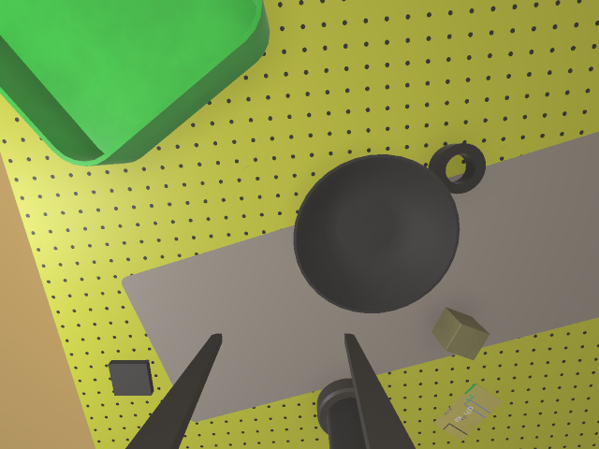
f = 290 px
Operator: camera to the tile at <131, 377> distance pls
(Unit: inches)
Robot: About 15.7 inches.
Operator: Does the bowl at <376, 234> lie beyond 30 inches of the camera? Write 1 for yes and 0 for no.
Robot: 0
Operator: Tell me the distance from the viewpoint to the cube at <460, 334>. (Unit: inches)
Robot: Maybe 13.6 inches.
Operator: In this picture, how far from the camera is the card at <468, 412>, in inches?
Robot: Approximately 16.5 inches.
Operator: Which of the spot at <277, 348> and the spot at <352, 129> is the camera farther from?
Robot: The spot at <277, 348> lies farther out.
Operator: closer one? the spot at <532, 290> / the spot at <132, 134>
Robot: The spot at <132, 134>, I think.
Operator: From the camera, how far is the spot at <295, 325>, in inches?
Robot: The depth is 15.2 inches.
